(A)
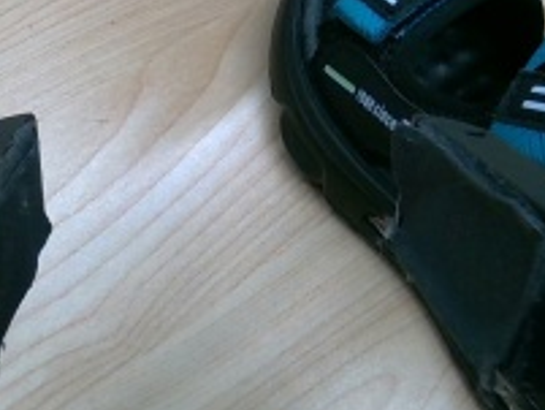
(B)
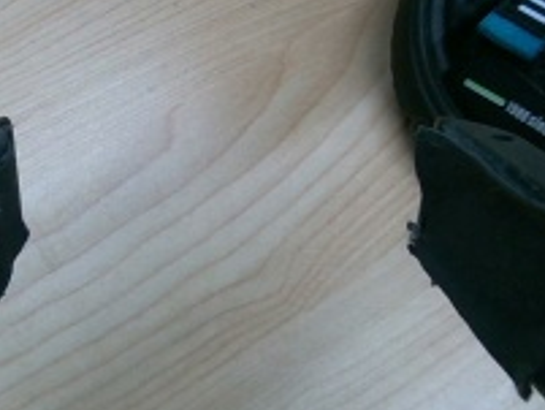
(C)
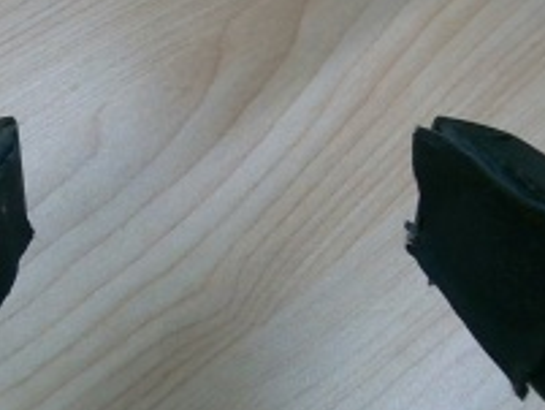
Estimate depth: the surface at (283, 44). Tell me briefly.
0.209 m.
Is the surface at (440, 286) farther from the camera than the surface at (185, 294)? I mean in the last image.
no
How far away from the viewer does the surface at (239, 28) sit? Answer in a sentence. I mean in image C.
The surface at (239, 28) sits about 0.208 m away.
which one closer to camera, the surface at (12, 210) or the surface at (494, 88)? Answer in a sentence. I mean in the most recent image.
The surface at (12, 210) is closer.
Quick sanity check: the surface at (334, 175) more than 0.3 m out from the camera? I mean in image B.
no
